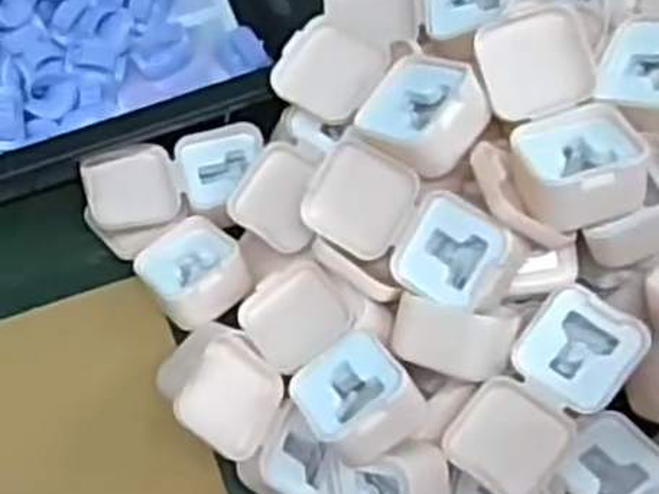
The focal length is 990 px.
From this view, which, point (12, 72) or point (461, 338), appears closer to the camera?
point (461, 338)

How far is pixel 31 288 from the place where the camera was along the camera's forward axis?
598mm

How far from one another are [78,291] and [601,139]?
310mm

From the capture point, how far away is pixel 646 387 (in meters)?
0.585

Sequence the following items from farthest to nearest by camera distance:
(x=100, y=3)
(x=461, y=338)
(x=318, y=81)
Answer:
(x=100, y=3), (x=318, y=81), (x=461, y=338)

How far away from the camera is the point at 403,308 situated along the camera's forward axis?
52.9cm

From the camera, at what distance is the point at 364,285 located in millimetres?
537

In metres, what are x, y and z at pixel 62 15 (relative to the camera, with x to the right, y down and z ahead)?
(-0.175, -0.150, 0.638)

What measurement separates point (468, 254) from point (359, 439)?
4.78 inches

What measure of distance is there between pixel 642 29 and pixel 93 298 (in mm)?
342

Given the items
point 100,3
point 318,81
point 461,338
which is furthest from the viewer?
point 100,3

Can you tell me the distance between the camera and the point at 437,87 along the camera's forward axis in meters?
0.549

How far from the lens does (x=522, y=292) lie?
55.6cm

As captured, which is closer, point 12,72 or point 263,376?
point 263,376

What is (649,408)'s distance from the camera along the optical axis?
1.918 ft

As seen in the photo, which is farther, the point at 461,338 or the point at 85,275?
the point at 85,275

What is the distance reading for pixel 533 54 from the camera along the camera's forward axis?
547 millimetres

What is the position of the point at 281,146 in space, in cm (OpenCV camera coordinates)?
(-3.1, -5.8, 58.8)

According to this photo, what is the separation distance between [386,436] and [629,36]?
0.814ft

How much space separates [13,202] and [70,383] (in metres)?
0.122

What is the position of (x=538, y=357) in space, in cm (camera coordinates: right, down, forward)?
(10.7, 6.0, 53.8)

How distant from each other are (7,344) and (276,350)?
172 mm

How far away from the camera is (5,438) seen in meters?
0.586
